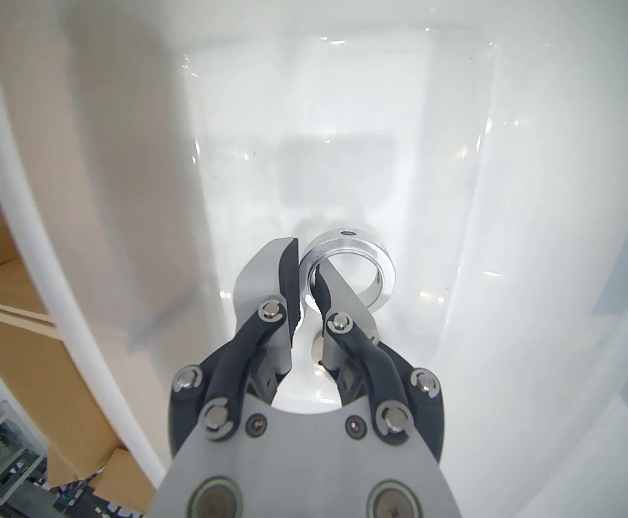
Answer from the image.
Prompt: Work out how far the white plastic tray located at (342, 122) is from the point at (428, 310). Use cm.
Response: 13.6 centimetres

Prompt: Ranking the point at (297, 131) and the point at (534, 405) by distance from the camera, which comes out farther?
Response: the point at (534, 405)

Prompt: Depth to the white plastic tray located at (342, 122), please. Use cm.
Response: 12.9 centimetres

Prompt: What's the distance to the point at (73, 303) from the camera position, in cm?
Response: 8.8 centimetres

Prompt: Check whether the distance from the camera to the point at (120, 441) is below 70 centimetres.
Response: yes

